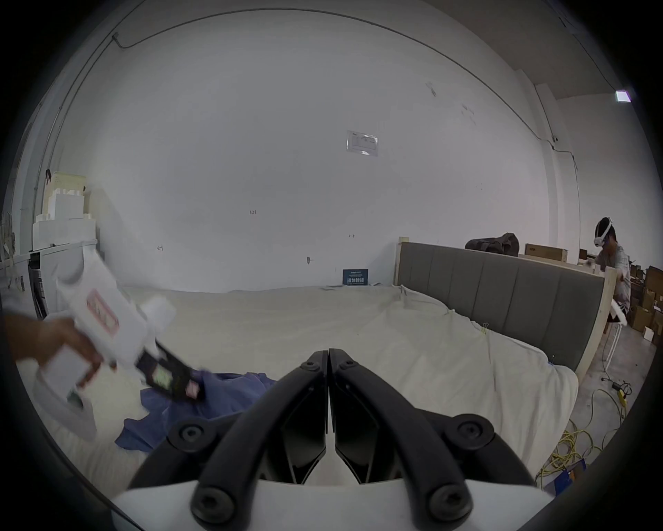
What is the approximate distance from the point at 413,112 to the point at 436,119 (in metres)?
0.27

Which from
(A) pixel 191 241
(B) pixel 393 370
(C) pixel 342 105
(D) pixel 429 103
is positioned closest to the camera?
(B) pixel 393 370

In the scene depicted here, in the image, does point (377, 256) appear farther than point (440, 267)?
Yes

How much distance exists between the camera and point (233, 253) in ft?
3.51

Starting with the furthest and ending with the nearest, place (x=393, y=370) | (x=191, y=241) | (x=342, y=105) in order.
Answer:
(x=342, y=105), (x=191, y=241), (x=393, y=370)

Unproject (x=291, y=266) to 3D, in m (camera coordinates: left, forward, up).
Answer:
(0.242, 1.172, -0.004)

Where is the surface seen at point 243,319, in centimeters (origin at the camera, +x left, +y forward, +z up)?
(33.8, 69.0, -20.6)

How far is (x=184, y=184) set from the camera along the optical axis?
908mm

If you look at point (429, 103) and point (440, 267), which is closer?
point (440, 267)

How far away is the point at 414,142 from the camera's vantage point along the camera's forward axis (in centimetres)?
123.3

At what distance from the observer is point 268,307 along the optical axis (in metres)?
0.83

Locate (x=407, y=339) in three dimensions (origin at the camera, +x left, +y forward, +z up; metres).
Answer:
(-0.249, 0.586, -0.243)

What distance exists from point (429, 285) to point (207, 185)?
136.5cm

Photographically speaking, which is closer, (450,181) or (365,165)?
(365,165)

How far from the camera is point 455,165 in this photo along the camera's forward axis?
1361mm

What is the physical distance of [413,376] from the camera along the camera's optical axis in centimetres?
42.0

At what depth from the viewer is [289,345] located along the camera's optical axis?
1.803 ft

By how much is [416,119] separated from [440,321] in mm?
1511

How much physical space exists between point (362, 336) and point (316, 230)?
741 millimetres

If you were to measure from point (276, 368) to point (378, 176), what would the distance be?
1239 millimetres

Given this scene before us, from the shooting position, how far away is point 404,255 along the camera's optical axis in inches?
46.45

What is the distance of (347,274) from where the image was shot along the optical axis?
1.27 meters

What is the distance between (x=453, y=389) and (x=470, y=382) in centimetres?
5.9
